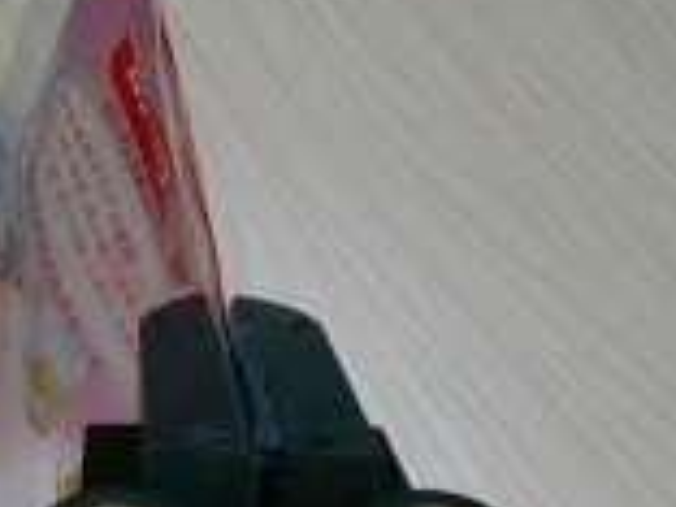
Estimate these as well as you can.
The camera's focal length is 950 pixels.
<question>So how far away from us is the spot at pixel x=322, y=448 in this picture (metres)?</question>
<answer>0.081 metres.</answer>
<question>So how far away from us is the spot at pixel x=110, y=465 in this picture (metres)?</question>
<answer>0.087 metres.</answer>
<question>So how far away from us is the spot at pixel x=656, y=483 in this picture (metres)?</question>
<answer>0.344 metres.</answer>
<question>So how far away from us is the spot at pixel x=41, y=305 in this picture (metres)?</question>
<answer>0.172 metres.</answer>
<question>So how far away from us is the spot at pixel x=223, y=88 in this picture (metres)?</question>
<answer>0.417 metres.</answer>
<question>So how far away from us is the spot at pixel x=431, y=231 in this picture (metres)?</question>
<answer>0.392 metres.</answer>
